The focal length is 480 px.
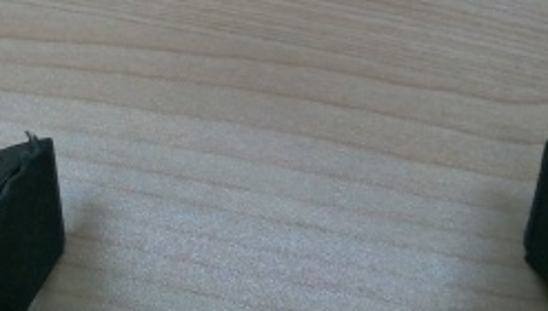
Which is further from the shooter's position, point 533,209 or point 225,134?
point 225,134

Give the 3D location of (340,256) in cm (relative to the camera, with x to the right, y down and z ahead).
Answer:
(1.3, 2.0, 9.8)

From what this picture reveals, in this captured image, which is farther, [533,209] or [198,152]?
[198,152]

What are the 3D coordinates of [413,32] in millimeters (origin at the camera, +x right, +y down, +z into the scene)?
(35, -31, 121)

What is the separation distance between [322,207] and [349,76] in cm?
3.3

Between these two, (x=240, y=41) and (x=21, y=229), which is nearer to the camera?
(x=21, y=229)

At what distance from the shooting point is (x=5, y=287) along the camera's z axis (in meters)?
0.066

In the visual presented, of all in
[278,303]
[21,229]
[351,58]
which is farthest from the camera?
[351,58]

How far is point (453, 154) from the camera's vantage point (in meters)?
0.108

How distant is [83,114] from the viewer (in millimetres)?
108

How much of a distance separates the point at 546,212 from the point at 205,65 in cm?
7.6

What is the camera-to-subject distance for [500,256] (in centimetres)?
10.0

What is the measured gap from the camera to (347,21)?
0.397ft

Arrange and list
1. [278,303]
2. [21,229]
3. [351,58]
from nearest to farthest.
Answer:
[21,229] → [278,303] → [351,58]

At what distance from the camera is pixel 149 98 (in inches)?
4.33

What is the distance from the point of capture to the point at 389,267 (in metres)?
0.098

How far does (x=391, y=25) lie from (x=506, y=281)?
64 millimetres

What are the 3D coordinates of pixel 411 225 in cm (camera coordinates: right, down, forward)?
(2.8, 1.4, 10.1)

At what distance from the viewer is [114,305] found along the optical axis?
92mm

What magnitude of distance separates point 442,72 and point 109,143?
7.9cm

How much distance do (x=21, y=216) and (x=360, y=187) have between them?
0.214ft

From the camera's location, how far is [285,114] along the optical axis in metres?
0.110

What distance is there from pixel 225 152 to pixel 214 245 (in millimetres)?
20
